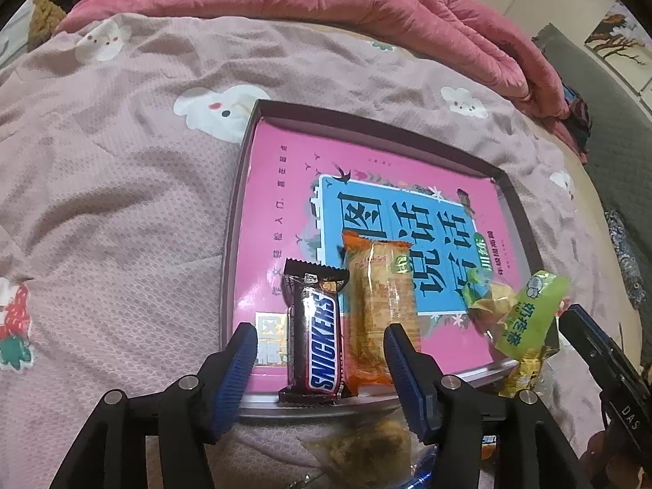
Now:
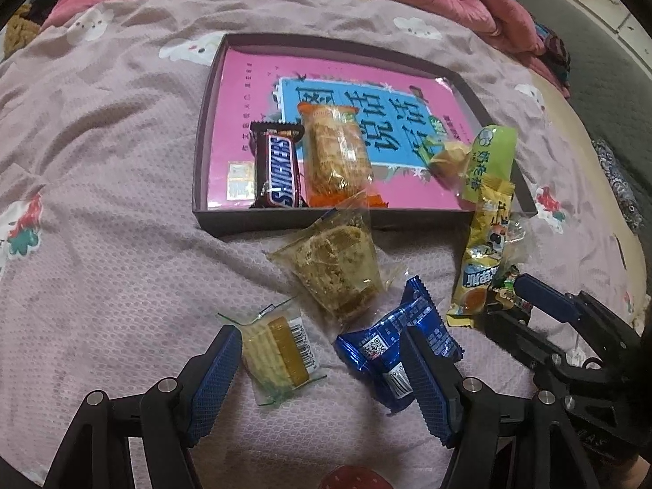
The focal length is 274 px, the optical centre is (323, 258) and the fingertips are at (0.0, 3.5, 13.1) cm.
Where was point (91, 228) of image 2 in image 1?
[95, 381]
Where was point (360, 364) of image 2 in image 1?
out of view
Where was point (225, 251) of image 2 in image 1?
[256, 437]
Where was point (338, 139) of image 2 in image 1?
[390, 302]
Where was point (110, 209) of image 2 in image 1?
[111, 356]
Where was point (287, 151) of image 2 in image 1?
[331, 319]
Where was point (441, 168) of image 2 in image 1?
[481, 313]
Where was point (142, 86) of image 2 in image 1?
[148, 164]
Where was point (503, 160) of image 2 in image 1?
[546, 318]
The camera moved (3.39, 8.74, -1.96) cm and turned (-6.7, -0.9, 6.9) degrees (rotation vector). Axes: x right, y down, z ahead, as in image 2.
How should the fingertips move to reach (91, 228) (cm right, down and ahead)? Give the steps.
Same point in image 1: (95, 381)
Lens distortion: too large to triangulate
Depth by eye: about 12.7 cm
Right of the camera: about -14.7 cm
Down from the camera: about -1.9 cm
From the fingertips = (right, down, depth) - fingertips = (-14.7, -1.9, 12.7) - (0.0, 3.5, 13.1) = (-14.7, -5.4, -0.4) cm
Is that point where the fingertips would close? no
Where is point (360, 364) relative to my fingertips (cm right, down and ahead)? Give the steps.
Same point in image 1: out of view, so can't triangulate
Depth by eye: about 14.8 cm
Right of the camera: about 2.1 cm
Down from the camera: about 6.1 cm
From the fingertips = (right, down, depth) - fingertips = (2.1, 6.1, 14.8) - (0.0, 3.5, 13.1) = (2.1, 2.6, 1.7) cm
Is that point where the fingertips would close? no
